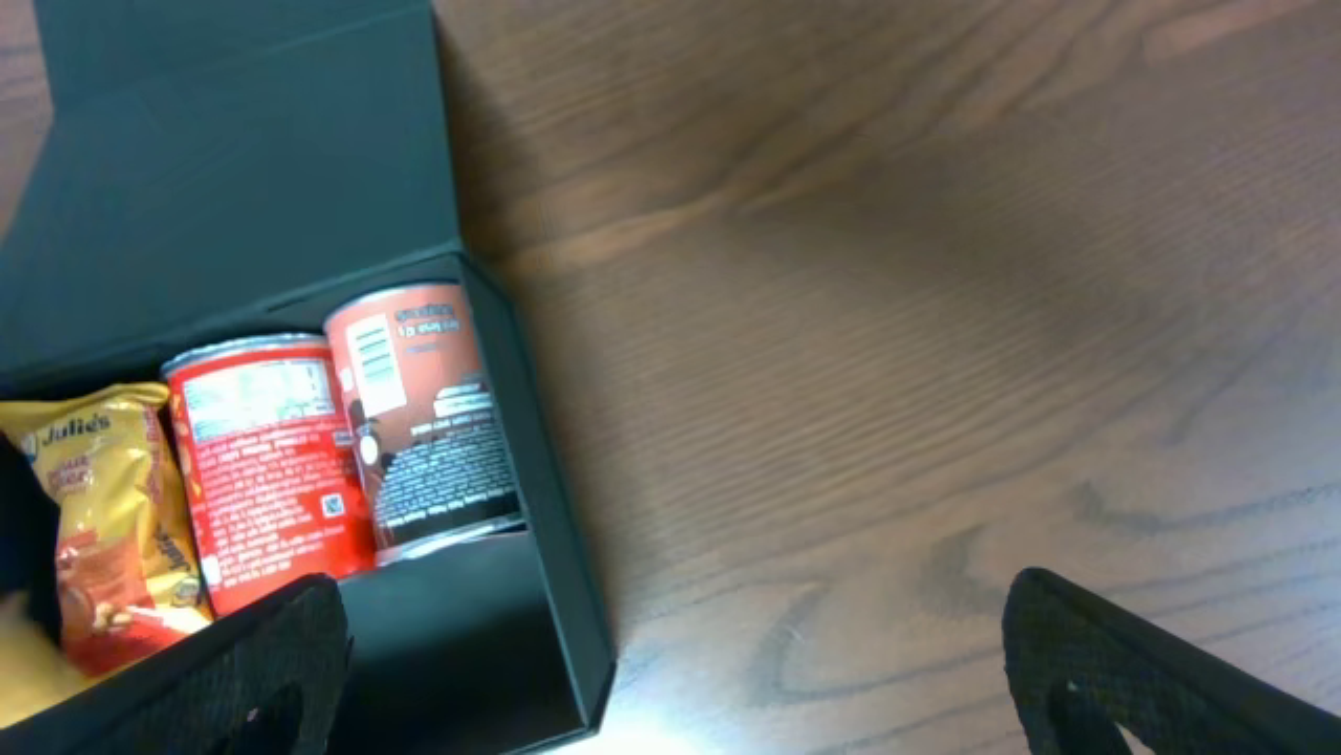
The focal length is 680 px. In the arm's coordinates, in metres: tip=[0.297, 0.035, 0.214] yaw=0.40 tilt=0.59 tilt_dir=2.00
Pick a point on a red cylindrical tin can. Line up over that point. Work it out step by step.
Red cylindrical tin can: at (281, 525)
Spot straight below the gripper: (676, 529)
Offset right in the picture ≈ -0.148 m
Offset up in the picture ≈ 0.004 m
Picture right, in the arm's axes = (cos(yaw), sin(yaw)) = (cos(0.40), sin(0.40)) = (0.921, 0.389)
Picture up, in the arm's axes = (-sin(yaw), cos(yaw)) = (-0.389, 0.921)
Move = offset right × picture right + offset up × picture up = -0.148 × (0.921, 0.389) + 0.004 × (-0.389, 0.921) = (-0.138, -0.054) m
Goal = tip + move = (0.297, 0.035) + (-0.138, -0.054) = (0.159, -0.019) m
Distance to move = √((-0.138)² + (-0.054)²) = 0.148 m
Lined up to begin with (within 0.02 m)? 0.148 ≥ 0.02, so no
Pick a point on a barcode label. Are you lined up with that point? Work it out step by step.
Barcode label: at (369, 332)
Spot straight below the gripper: (676, 529)
Offset right in the picture ≈ -0.118 m
Offset up in the picture ≈ 0.077 m
Picture right, in the arm's axes = (cos(yaw), sin(yaw)) = (cos(0.40), sin(0.40)) = (0.921, 0.389)
Picture up, in the arm's axes = (-sin(yaw), cos(yaw)) = (-0.389, 0.921)
Move = offset right × picture right + offset up × picture up = -0.118 × (0.921, 0.389) + 0.077 × (-0.389, 0.921) = (-0.139, 0.025) m
Goal = tip + move = (0.297, 0.035) + (-0.139, 0.025) = (0.158, 0.060) m
Distance to move = √((-0.139)² + 0.025²) = 0.141 m
Lined up (within 0.02 m)? 0.141 ≥ 0.02, so no
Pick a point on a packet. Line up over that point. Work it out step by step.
Packet: at (91, 441)
Spot straight below the gripper: (676, 529)
Offset right in the picture ≈ -0.216 m
Offset up in the picture ≈ 0.035 m
Picture right, in the arm's axes = (cos(yaw), sin(yaw)) = (cos(0.40), sin(0.40)) = (0.921, 0.389)
Picture up, in the arm's axes = (-sin(yaw), cos(yaw)) = (-0.389, 0.921)
Move = offset right × picture right + offset up × picture up = -0.216 × (0.921, 0.389) + 0.035 × (-0.389, 0.921) = (-0.213, -0.052) m
Goal = tip + move = (0.297, 0.035) + (-0.213, -0.052) = (0.084, -0.017) m
Distance to move = √((-0.213)² + (-0.052)²) = 0.219 m
Lined up to begin with (within 0.02 m)? 0.219 ≥ 0.02, so no
